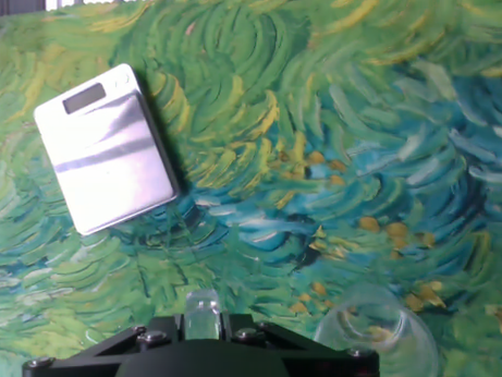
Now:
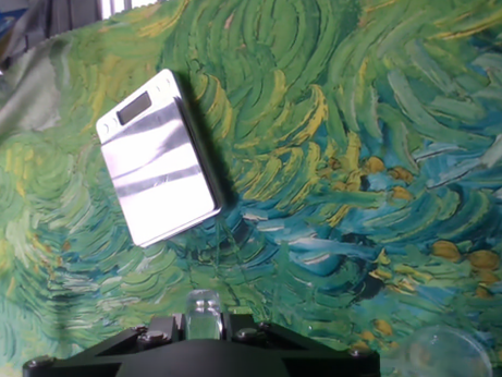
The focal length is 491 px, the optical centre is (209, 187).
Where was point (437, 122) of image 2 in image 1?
[365, 126]
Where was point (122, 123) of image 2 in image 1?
[68, 112]
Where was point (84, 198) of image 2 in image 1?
[7, 189]
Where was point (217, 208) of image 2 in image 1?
[174, 195]
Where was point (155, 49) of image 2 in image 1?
[108, 44]
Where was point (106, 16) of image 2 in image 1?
[51, 7]
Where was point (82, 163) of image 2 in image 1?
[7, 152]
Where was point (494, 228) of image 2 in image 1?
[405, 206]
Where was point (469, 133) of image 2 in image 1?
[389, 135]
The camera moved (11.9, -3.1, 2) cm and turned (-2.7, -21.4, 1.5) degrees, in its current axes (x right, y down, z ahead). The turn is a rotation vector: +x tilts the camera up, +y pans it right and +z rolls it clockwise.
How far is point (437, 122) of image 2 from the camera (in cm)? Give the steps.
In image 1: (365, 126)
Lens distortion: small
With the camera's turn undone = (365, 126) rotated by (2.7, 21.4, -1.5) degrees = (607, 78)
Parallax in x = 607 − 437 = 170 px
Pixels from centre = 607 − 209 = 398 px
Depth = (focal length × move right − pixels from centre × move ahead) ÷ parallax = (491 × 11.9 − 398 × 2) ÷ 170 = (5842.9 − 796) ÷ 170 = 5046.9 ÷ 170 = 29.7 cm
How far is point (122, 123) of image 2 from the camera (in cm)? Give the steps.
In image 1: (68, 112)
Lens distortion: small
With the camera's turn undone = (68, 112) rotated by (2.7, 21.4, -1.5) degrees = (253, 92)
Parallax in x = 253 − 122 = 131 px
Pixels from centre = 253 − 209 = 44 px
Depth = (focal length × move right − pixels from centre × move ahead) ÷ parallax = (491 × 11.9 − 44 × 2) ÷ 131 = (5842.9 − 88) ÷ 131 = 5754.9 ÷ 131 = 43.9 cm
